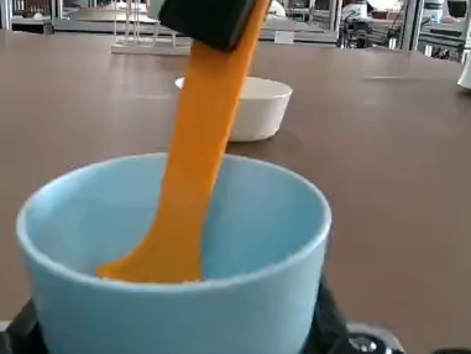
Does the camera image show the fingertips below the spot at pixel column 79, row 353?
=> No.
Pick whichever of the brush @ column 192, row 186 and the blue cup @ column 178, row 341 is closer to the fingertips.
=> It would be the brush.
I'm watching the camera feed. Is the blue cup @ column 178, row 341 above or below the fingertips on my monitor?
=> The blue cup @ column 178, row 341 appears below the fingertips in the 2D image.
